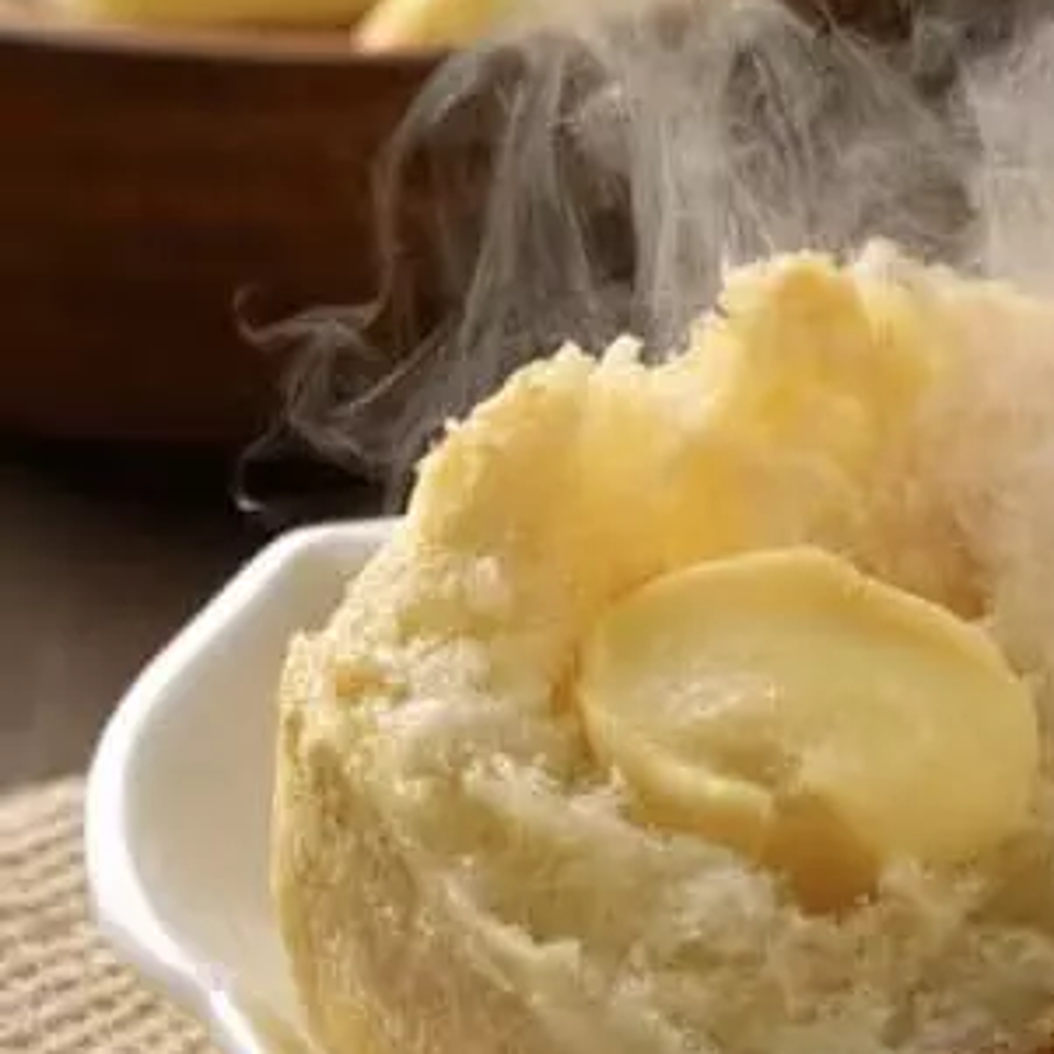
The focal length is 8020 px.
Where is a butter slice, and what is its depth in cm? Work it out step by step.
Pixel: (810, 719)
Endpoints: (586, 656), (1034, 782)
Span in pixels = sqrt((1034 - 586)^2 + (782 - 656)^2) = 465 px
True span ≈ 3.2 cm
Distance = focal length * true span / span in pixels = 8020 * 3.2 / 465 = 55.2 cm
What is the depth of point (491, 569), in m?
0.56
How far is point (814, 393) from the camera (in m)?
0.57
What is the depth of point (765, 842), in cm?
54.8
